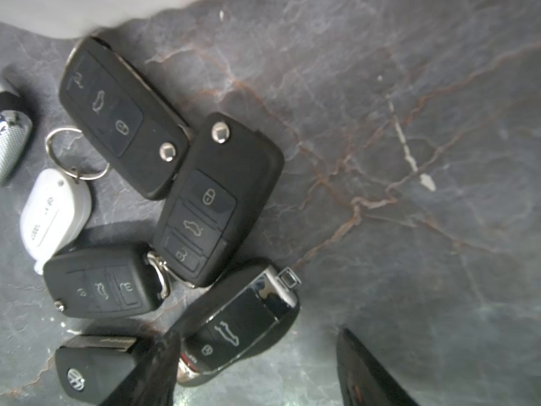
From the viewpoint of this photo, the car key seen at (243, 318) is 86 millimetres away.
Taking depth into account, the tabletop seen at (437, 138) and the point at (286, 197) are 53 millimetres apart.
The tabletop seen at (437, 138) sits 78 millimetres from the camera.
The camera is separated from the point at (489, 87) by 72 millimetres.
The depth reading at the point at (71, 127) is 112 millimetres.
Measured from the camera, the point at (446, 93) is 75 millimetres away.
